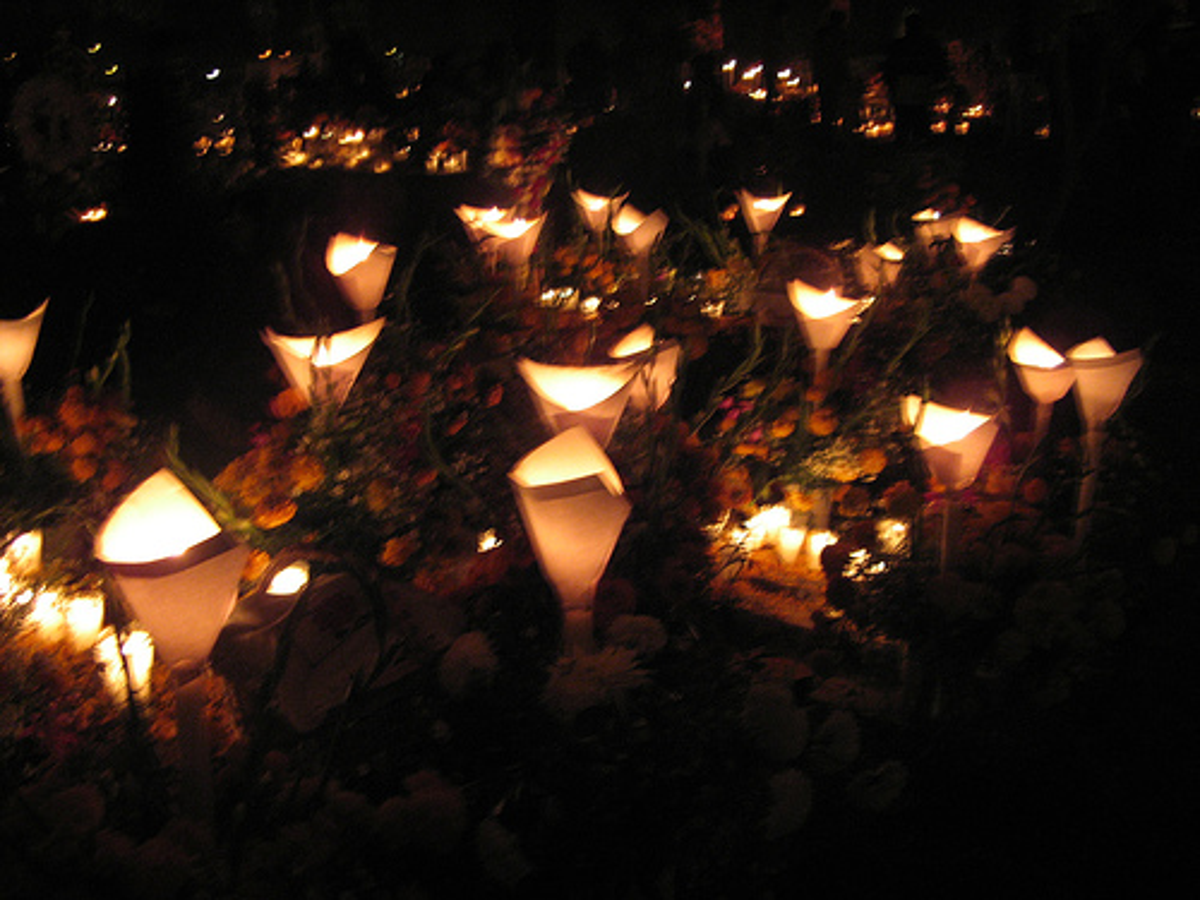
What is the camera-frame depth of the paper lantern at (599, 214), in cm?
578.1
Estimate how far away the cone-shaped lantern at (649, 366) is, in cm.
292.2
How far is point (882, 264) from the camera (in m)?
4.730
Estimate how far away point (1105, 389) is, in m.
2.844
